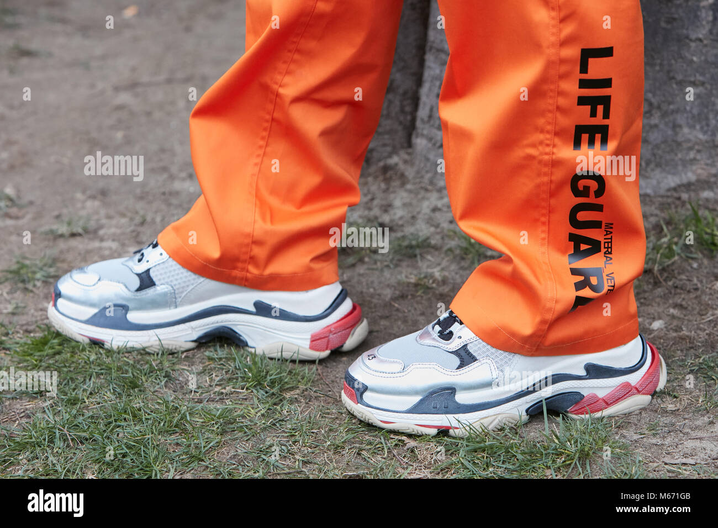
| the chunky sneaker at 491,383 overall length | 12.5 inches |
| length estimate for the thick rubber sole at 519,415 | 12.1 inches |
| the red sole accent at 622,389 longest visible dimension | 3.9 inches |
